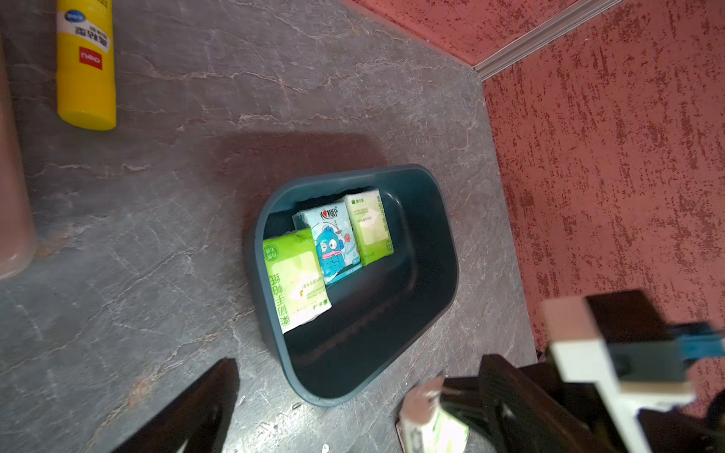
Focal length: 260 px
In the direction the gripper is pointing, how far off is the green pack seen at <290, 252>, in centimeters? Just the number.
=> 11.8
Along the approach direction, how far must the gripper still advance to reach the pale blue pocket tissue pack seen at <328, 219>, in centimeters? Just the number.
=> 16.0
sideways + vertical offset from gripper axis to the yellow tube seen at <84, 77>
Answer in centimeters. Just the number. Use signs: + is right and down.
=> -16.5, -9.3
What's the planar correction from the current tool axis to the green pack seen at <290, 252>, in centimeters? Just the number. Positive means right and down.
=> -5.7, 2.7
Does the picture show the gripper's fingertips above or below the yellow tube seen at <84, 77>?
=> below
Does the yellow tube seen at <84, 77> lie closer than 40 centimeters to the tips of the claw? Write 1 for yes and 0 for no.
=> 1
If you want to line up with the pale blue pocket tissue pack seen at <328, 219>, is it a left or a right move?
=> left
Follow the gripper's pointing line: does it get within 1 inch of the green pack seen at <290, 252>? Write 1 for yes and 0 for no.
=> 0
